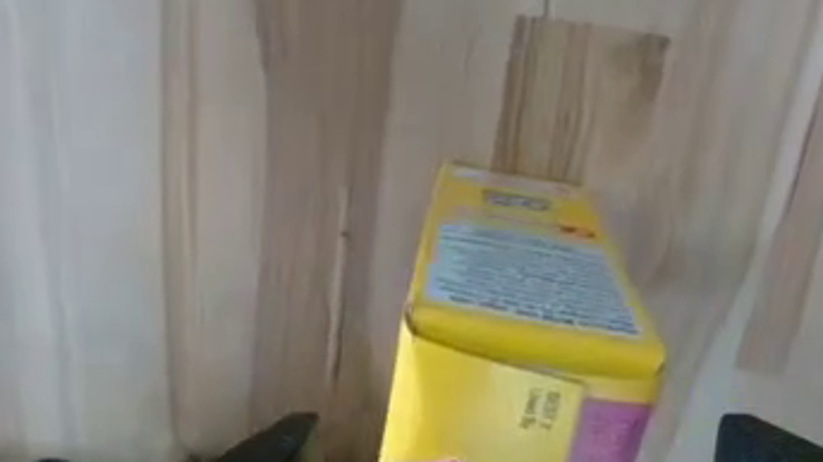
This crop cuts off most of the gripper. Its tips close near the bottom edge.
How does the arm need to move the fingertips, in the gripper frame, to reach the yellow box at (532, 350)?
0.0 in right, 0.4 in up and 0.6 in forward.

